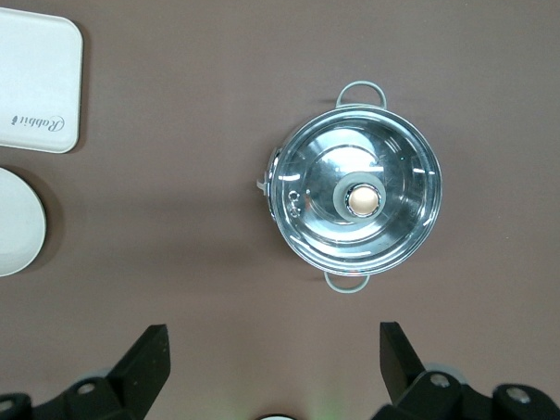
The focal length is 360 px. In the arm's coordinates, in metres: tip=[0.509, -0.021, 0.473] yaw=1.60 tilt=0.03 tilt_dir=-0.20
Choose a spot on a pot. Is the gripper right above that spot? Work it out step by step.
Pot: at (354, 200)
Spot straight below the gripper: (290, 201)
Gap right in the image: about 0.082 m
Gap up in the image: about 0.015 m
Image right, in the arm's axes = (cos(yaw), sin(yaw)) = (cos(1.60), sin(1.60)) = (-0.029, 1.000)
Image up, in the arm's axes = (-sin(yaw), cos(yaw)) = (-1.000, -0.029)
Move = gap right * image right + gap up * image up = 0.082 * (-0.029, 1.000) + 0.015 * (-1.000, -0.029) = (-0.017, 0.082) m
Goal = tip + move = (0.509, -0.021) + (-0.017, 0.082) = (0.492, 0.061) m
Distance to move = sqrt((-0.017)^2 + 0.082^2) = 0.084 m
Lined up (within 0.02 m)? 0.084 >= 0.02, so no
